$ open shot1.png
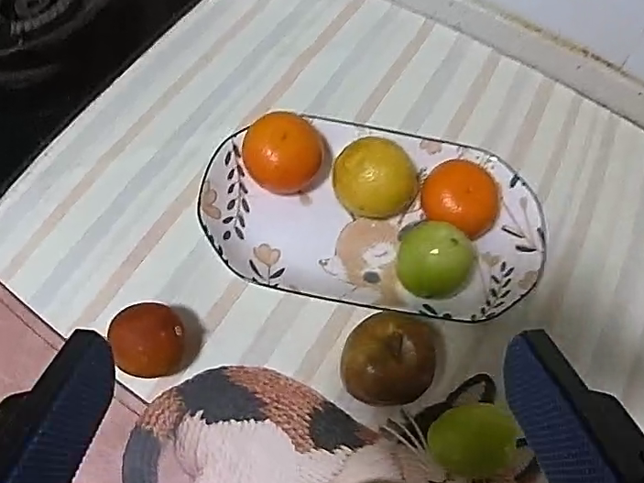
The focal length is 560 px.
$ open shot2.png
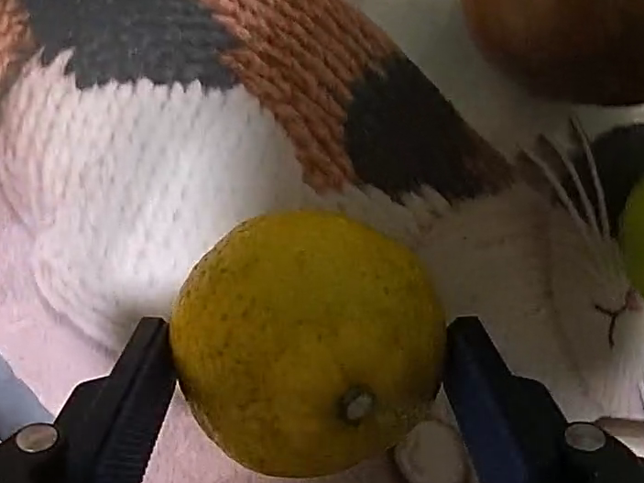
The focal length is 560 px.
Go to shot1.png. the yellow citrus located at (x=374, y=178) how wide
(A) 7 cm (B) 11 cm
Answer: A
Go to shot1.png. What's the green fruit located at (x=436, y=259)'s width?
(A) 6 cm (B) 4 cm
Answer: A
